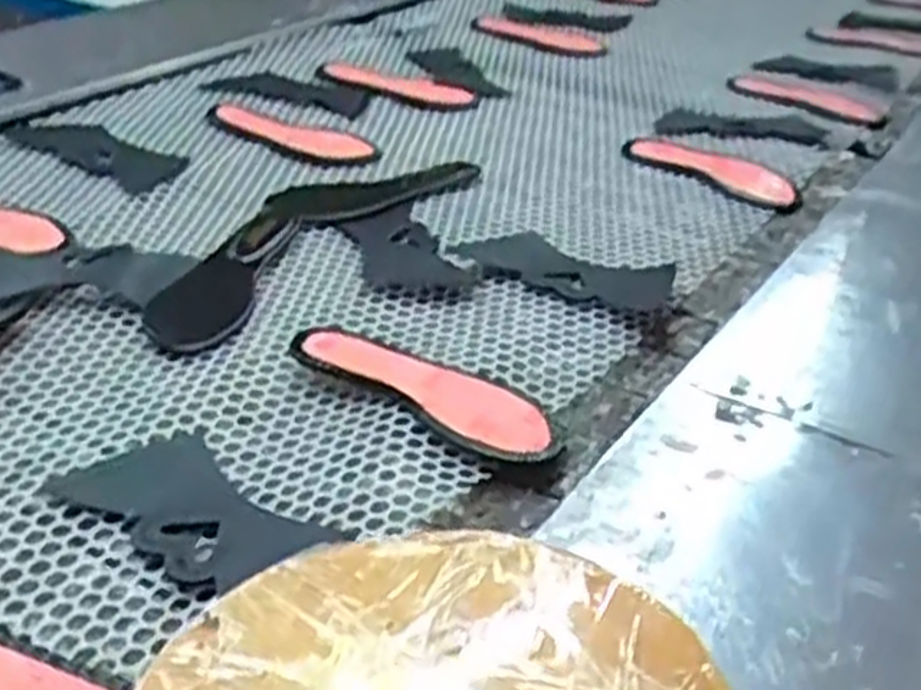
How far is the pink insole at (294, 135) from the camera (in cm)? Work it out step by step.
Edges: (210, 113), (378, 155)
Actual size ≈ 19.5 cm
Apparent size = sqrt((378 - 210)^2 + (155 - 113)^2) = 173 px
Focal length ≈ 1020 px
Depth = focal length * actual size / apparent size = 1020 * 19.5 / 173 = 115.0 cm
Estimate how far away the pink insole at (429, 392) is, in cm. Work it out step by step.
Edges: (292, 341), (561, 449)
Actual size ≈ 21.3 cm
Apparent size = sqrt((561 - 292)^2 + (449 - 341)^2) = 290 px
Depth = focal length * actual size / apparent size = 1020 * 21.3 / 290 = 74.9 cm
